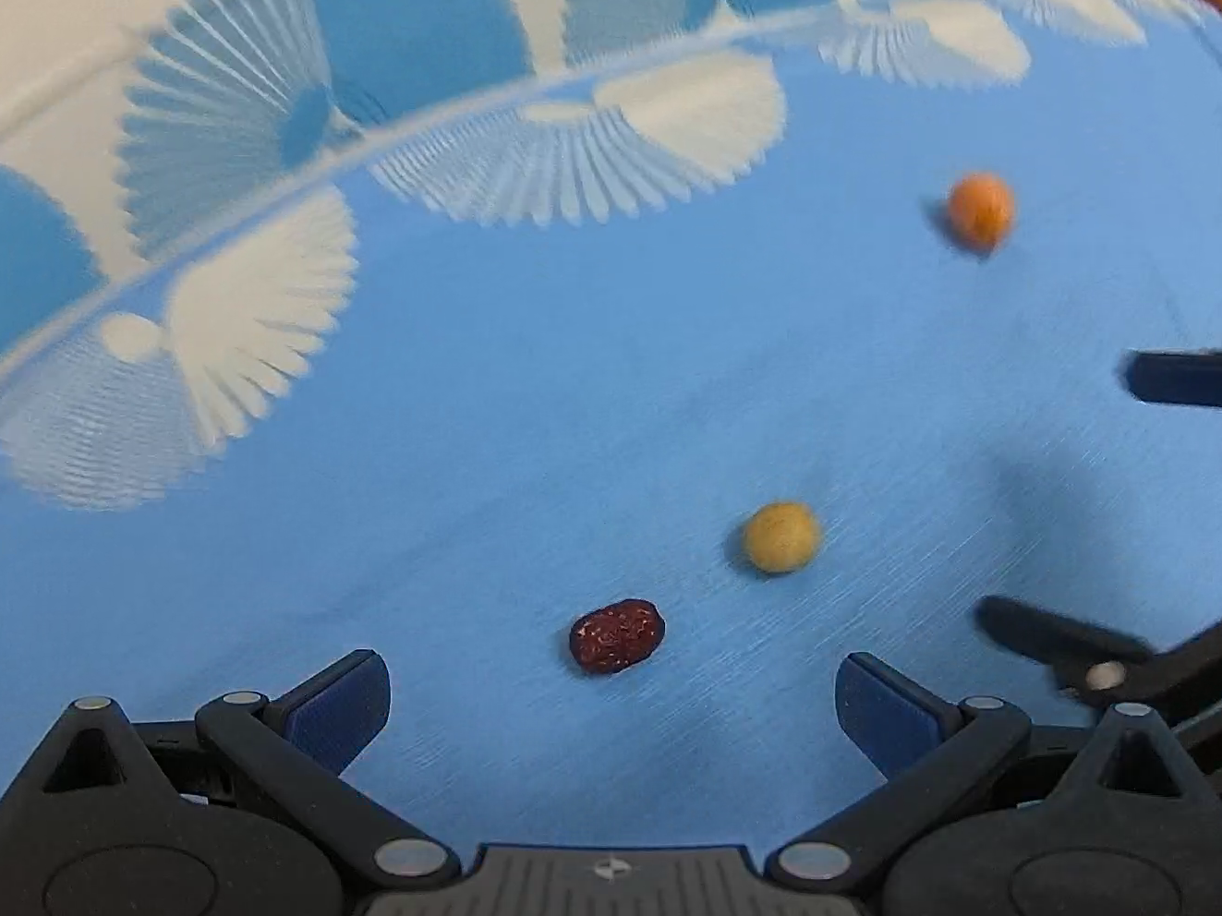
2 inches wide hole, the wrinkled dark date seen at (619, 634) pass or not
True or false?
true

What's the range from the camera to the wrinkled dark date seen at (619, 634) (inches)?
Looks like 8.6 inches.

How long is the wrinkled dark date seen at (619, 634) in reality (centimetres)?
Maybe 3.2 centimetres.

